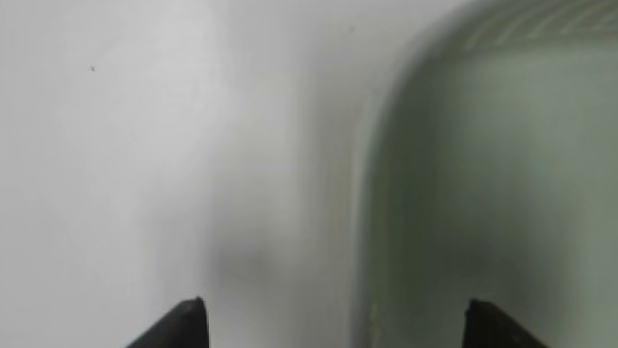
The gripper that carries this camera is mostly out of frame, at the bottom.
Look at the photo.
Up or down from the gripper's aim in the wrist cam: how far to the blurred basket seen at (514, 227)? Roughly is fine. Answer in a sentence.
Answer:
You need 1mm up.
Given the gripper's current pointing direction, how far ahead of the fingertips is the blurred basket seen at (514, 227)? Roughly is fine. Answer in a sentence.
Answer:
That'd be 65mm.
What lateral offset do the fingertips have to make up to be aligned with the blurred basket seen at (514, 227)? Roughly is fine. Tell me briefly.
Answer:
About 62mm to the right, I think.
